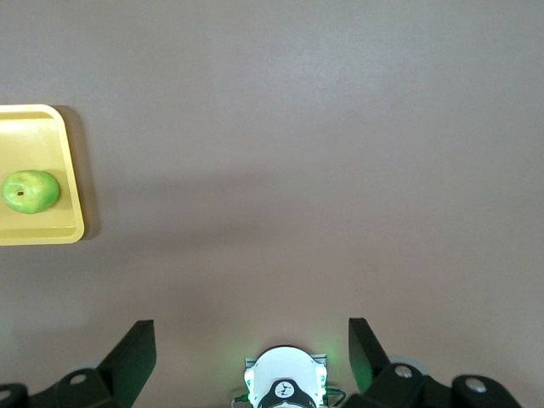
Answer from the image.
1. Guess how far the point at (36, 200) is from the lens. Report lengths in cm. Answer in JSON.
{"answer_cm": 58.4}
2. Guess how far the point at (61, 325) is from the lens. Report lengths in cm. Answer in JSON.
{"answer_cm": 73.3}
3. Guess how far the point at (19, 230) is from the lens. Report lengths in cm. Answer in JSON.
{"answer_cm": 66.1}
